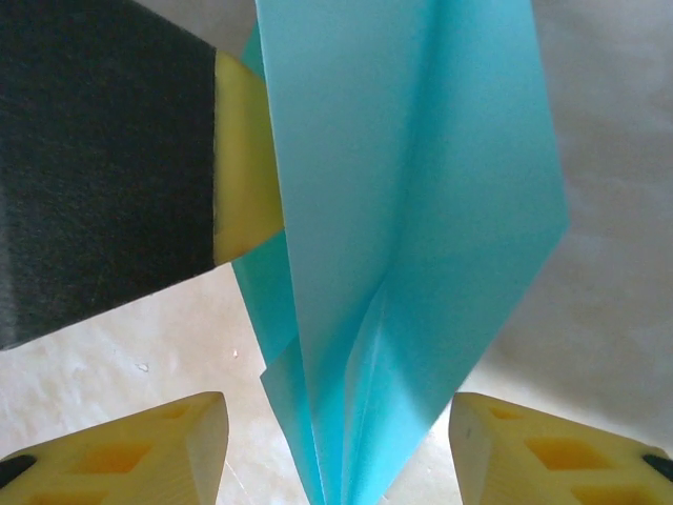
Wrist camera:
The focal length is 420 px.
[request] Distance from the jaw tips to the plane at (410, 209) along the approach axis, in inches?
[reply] about 1.3 in
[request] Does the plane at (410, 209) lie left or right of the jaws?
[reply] right
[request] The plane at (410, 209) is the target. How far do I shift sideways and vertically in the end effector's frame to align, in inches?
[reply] right: 0.7 in; up: 1.5 in
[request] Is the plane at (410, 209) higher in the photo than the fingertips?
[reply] yes
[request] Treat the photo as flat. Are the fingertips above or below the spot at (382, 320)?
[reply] below
